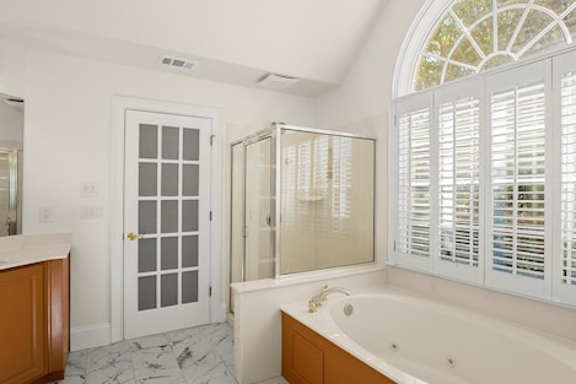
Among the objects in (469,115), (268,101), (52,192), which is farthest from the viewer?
(268,101)

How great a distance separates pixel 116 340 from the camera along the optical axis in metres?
2.89

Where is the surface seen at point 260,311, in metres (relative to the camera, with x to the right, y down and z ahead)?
(-0.18, 0.82, 2.28)

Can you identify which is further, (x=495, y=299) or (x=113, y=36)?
(x=113, y=36)

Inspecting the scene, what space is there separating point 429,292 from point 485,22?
76.8 inches

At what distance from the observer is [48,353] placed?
7.16 feet

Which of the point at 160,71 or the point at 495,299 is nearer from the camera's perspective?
the point at 495,299

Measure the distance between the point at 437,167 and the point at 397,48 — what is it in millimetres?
1081

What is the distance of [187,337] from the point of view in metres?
2.96

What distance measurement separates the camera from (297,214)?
2.72m

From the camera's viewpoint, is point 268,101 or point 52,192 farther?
point 268,101

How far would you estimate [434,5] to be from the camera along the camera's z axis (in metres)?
2.52

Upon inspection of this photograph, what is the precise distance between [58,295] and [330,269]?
193 centimetres

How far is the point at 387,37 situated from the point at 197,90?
5.94ft

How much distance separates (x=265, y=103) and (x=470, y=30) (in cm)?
199

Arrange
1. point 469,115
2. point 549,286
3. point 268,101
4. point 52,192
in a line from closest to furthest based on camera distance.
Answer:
point 549,286
point 469,115
point 52,192
point 268,101

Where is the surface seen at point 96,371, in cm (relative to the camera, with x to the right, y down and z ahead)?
(-137, 129, 242)

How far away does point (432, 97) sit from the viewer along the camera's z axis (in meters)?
2.43

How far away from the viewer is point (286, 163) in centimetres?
265

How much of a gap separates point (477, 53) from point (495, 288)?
160 cm

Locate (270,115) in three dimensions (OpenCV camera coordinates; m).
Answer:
(-0.18, -0.82, 3.64)

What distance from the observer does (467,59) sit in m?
2.37

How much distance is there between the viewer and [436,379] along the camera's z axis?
204 cm
